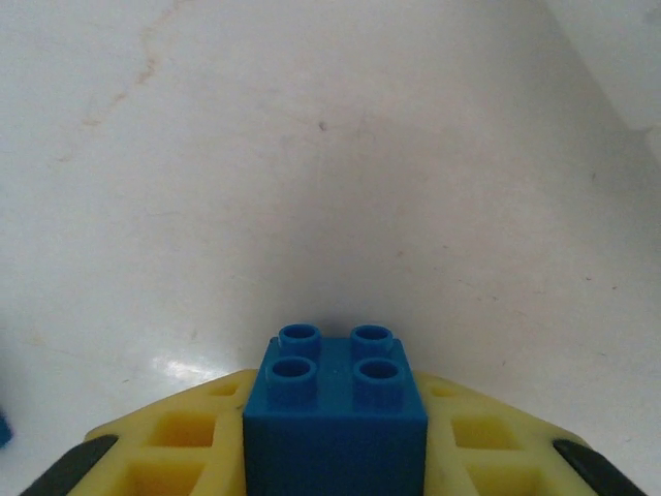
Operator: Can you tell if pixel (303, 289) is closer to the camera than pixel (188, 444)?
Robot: nope
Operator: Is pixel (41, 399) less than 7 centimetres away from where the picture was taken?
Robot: nope
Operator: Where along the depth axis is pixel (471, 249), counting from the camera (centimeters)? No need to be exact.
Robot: approx. 10 centimetres
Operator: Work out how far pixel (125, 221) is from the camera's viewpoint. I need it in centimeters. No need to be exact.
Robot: approx. 10 centimetres
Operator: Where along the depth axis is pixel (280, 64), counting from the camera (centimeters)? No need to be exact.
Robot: approx. 9 centimetres
